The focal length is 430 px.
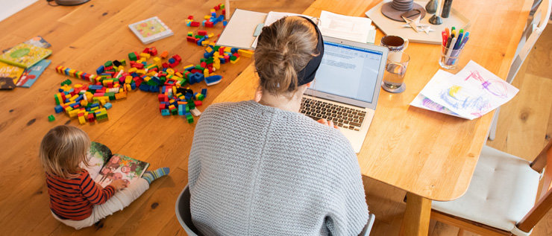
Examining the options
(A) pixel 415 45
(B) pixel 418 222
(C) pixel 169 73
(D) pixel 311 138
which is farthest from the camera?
(C) pixel 169 73

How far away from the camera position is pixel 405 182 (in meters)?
1.32

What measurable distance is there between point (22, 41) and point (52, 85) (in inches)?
27.5

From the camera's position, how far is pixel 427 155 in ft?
4.59

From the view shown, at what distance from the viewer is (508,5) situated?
210cm

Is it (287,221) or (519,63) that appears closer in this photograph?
(287,221)

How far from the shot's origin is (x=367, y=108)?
154 centimetres

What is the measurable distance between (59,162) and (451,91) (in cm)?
158

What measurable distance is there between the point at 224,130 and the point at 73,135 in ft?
3.19

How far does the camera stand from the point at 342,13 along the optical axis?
2.05m

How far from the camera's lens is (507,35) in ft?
6.24

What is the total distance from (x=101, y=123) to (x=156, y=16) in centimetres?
122

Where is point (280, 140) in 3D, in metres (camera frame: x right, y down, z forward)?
(0.01, 0.06, 1.07)

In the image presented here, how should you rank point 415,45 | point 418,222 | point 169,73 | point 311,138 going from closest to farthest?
point 311,138
point 418,222
point 415,45
point 169,73

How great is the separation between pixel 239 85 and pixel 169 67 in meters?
1.44

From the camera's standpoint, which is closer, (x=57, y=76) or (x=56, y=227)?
(x=56, y=227)

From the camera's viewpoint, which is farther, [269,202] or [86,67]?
[86,67]

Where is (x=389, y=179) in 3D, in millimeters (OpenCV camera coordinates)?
(350, 192, 1329)

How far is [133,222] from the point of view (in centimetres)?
210

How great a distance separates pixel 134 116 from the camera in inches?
104

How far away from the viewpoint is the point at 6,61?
119 inches

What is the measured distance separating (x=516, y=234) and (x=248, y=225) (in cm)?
103

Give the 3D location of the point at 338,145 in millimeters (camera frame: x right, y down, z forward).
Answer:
(160, 71, 1105)
